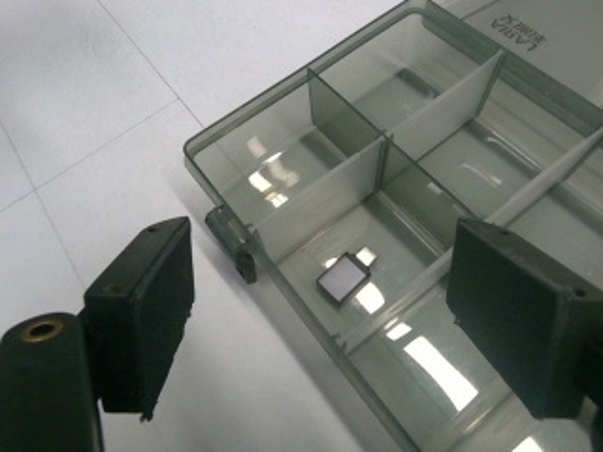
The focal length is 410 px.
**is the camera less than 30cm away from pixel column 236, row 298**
Yes.

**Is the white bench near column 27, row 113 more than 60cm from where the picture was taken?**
No.

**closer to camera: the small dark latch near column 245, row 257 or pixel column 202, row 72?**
The small dark latch near column 245, row 257.

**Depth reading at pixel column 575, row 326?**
7.0cm.

